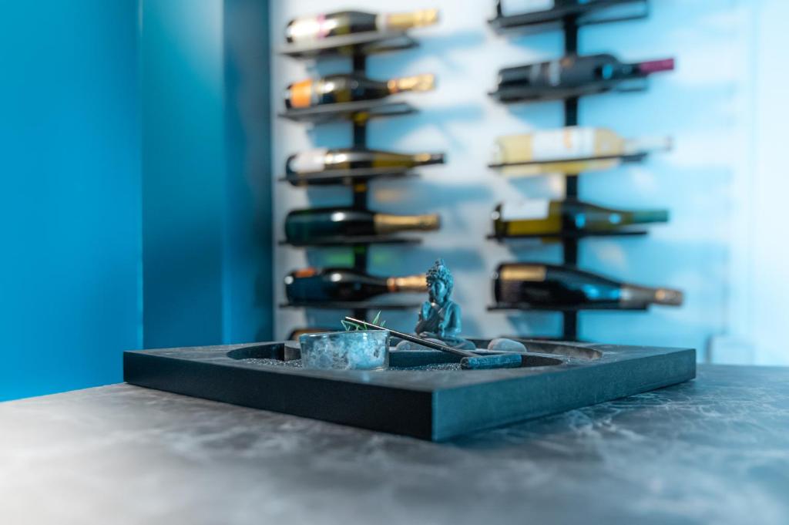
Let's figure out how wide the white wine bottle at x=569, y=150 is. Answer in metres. Somewhere near 0.07m.
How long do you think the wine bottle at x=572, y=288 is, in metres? Roughly 0.28m at its longest.
